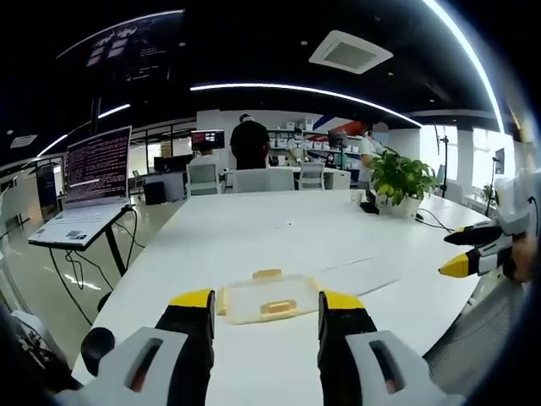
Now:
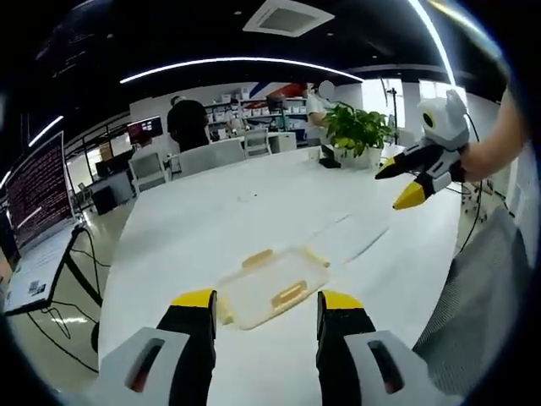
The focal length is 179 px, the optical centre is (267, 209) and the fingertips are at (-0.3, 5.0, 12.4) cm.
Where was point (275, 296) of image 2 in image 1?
[265, 304]
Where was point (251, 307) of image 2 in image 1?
[245, 309]
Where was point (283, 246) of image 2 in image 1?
[293, 272]
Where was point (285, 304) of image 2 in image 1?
[272, 315]
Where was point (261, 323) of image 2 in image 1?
[248, 323]
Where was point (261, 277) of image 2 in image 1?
[264, 289]
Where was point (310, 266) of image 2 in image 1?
[309, 291]
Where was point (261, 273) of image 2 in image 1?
[265, 287]
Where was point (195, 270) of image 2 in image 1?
[213, 271]
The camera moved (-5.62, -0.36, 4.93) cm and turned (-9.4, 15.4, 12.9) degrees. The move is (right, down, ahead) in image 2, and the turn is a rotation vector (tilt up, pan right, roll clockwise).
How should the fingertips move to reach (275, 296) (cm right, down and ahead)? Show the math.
In image 1: (265, 304)
Lens distortion: small
Without the rotation = (265, 304) rotated by (9.4, -15.4, -12.9) degrees = (235, 274)
Shift in x = 235 - 275 = -40 px
Pixels from centre = 235 - 267 = -32 px
Depth = (focal length × move right - pixels from centre × move ahead) / shift = (179 × (-5.62) - (-32) × 4.93) / (-40) = (-1005.98 - (-157.76)) / (-40) = -848.22 / (-40) = 21.2 cm
Right of the camera ≈ 1.1 cm
Down from the camera ≈ 11.2 cm
Offset = (right, down, depth) - fingertips = (1.1, 11.2, 21.2) - (-0.3, 5.0, 12.4) = (1.4, 6.2, 8.8) cm
If I closed now, would that point be between the fingertips? no
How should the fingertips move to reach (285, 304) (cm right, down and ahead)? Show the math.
In image 1: (272, 315)
Lens distortion: large, but it has little effect on this depth
Without the rotation = (272, 315) rotated by (9.4, -15.4, -12.9) degrees = (244, 281)
Shift in x = 244 - 285 = -41 px
Pixels from centre = 244 - 267 = -23 px
Depth = (focal length × move right - pixels from centre × move ahead) / shift = (179 × (-5.62) - (-23) × 4.93) / (-41) = (-1005.98 - (-113.39)) / (-41) = -892.59 / (-41) = 21.8 cm
Right of the camera ≈ 2.4 cm
Down from the camera ≈ 12.9 cm
Offset = (right, down, depth) - fingertips = (2.4, 12.9, 21.8) - (-0.3, 5.0, 12.4) = (2.7, 7.9, 9.4) cm
If I closed now, would that point be between the fingertips? no
